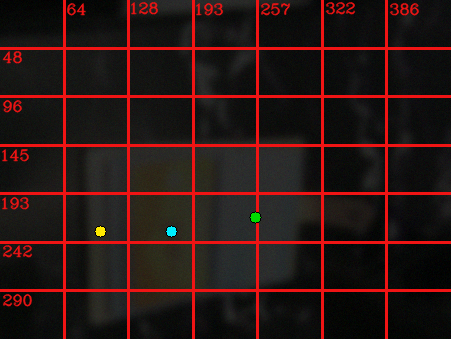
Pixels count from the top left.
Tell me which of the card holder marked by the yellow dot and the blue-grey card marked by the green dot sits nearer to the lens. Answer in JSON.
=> {"estimate": "card holder"}
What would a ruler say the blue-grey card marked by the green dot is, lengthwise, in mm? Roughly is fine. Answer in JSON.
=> {"estimate_mm": 93}
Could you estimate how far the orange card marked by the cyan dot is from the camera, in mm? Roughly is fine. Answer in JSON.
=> {"estimate_mm": 280}
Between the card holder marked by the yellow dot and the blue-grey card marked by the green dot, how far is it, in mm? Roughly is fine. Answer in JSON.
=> {"estimate_mm": 106}
